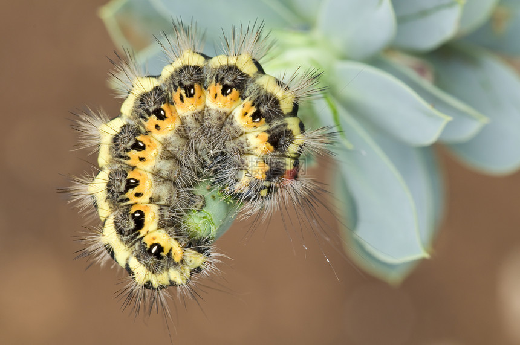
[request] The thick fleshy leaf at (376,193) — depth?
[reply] Approximately 6.7 cm.
